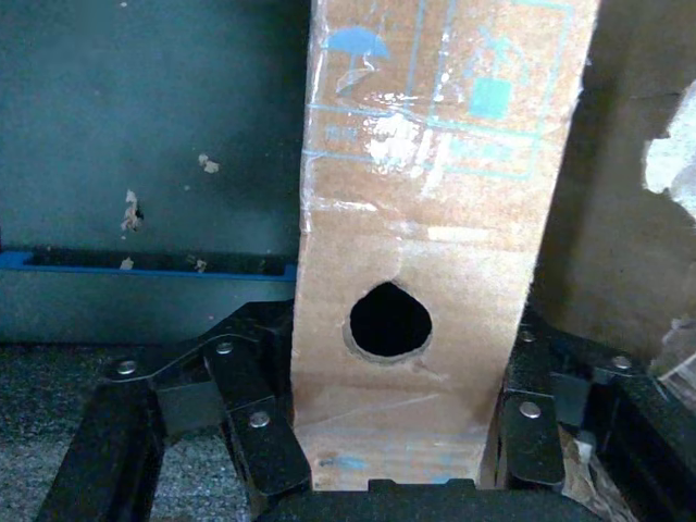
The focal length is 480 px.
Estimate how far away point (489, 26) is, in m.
0.085
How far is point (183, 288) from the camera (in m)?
0.234
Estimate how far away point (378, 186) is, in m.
0.094
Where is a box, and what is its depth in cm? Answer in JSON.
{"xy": [444, 78], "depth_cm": 8.8}
